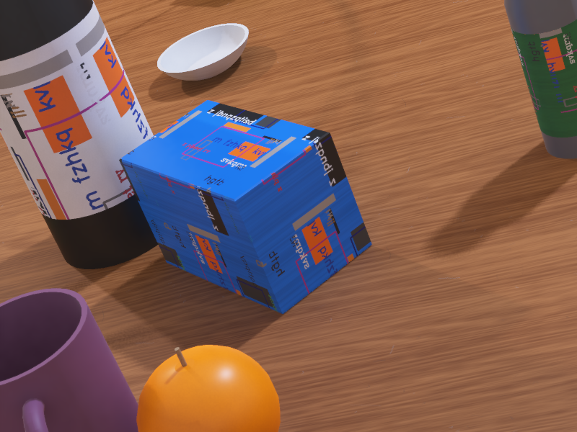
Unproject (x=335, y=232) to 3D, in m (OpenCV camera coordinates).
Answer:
(0.027, 0.009, 0.811)

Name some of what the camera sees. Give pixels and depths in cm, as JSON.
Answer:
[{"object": "box", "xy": [248, 202], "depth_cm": 76.9}]

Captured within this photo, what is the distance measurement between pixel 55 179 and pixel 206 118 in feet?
0.344

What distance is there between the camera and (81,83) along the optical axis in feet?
2.825

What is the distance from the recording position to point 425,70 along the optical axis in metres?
1.002

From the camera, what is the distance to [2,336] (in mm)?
730

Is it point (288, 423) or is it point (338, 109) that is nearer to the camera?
point (288, 423)

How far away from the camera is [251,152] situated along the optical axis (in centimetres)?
80.4

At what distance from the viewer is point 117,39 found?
4.154 feet

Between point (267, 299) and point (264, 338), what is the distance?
0.027 m

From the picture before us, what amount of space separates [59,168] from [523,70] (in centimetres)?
29.0

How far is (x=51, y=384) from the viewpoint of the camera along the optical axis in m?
0.667

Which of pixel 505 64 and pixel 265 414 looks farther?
pixel 505 64

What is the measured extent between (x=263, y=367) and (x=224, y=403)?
109 millimetres

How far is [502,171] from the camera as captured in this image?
852 millimetres

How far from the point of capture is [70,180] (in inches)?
34.83

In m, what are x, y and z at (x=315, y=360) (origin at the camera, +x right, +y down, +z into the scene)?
(0.014, 0.077, 0.754)

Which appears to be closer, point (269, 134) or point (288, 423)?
point (288, 423)
